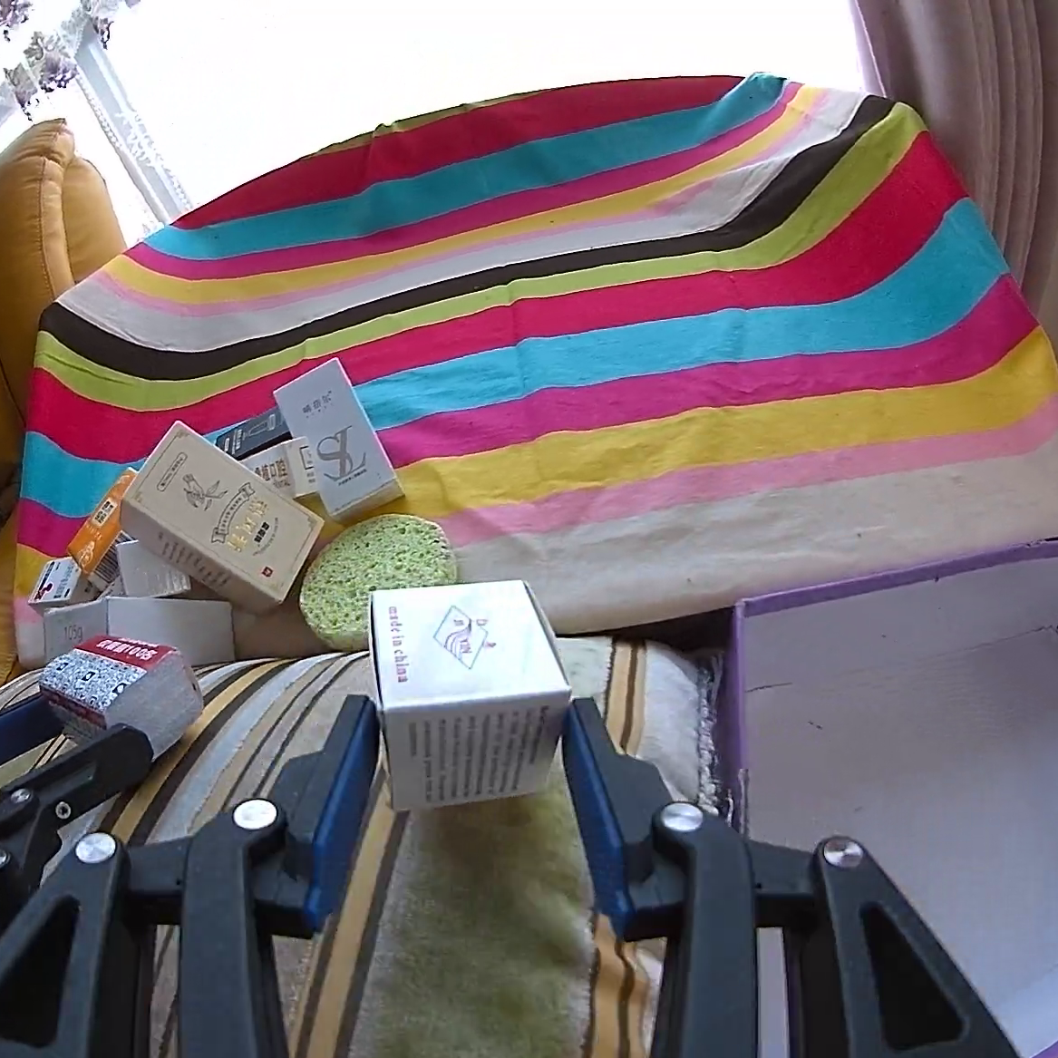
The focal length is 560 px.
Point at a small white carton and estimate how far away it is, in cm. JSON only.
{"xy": [465, 660], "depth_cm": 11.6}
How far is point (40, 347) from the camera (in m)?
0.41
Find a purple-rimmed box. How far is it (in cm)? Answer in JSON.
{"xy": [863, 734], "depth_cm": 25.3}
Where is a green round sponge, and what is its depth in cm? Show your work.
Position in the image: (384, 550)
Edge pixels: (308, 624), (438, 527)
Size in pixels = sqrt((438 - 308)^2 + (624 - 527)^2) = 162 px
Actual size: about 7.9 cm
Depth = focal length * actual size / size in pixels = 560 * 7.9 / 162 = 27.3 cm
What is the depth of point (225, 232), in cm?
59.5
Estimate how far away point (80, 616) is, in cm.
21.1
